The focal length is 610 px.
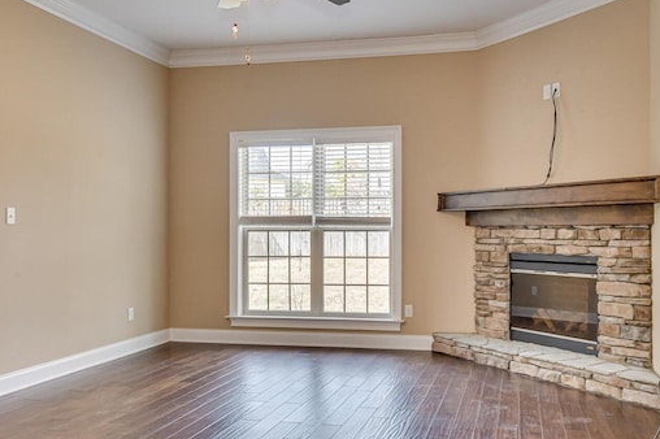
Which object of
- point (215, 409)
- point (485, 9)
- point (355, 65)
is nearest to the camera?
point (215, 409)

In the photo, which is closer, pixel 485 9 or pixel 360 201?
pixel 485 9

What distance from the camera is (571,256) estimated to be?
484 centimetres

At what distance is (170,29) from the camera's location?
576 cm

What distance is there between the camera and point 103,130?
5530 millimetres

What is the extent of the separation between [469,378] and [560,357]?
72 centimetres

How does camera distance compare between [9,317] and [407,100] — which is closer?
[9,317]

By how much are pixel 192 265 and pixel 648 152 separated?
14.6 ft

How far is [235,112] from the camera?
639 cm

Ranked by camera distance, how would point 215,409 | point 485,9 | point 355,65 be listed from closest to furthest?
point 215,409
point 485,9
point 355,65

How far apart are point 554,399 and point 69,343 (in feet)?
12.4

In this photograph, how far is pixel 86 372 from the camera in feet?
16.8

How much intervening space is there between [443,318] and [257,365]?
5.95 feet

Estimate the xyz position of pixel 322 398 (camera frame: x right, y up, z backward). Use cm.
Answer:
(-5, -123, -422)

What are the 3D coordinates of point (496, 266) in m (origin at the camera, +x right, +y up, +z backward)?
(1.53, -0.43, -5.50)

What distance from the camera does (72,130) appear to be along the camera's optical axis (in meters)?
5.14

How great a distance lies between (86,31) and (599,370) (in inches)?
193

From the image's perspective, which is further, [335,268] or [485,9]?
[335,268]

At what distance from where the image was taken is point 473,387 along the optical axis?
4423mm

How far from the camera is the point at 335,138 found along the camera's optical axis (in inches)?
241

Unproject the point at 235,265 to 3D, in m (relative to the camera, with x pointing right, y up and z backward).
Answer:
(-0.97, -0.48, -6.37)

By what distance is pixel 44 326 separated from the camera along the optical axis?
484 cm

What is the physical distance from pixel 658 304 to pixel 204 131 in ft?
15.0
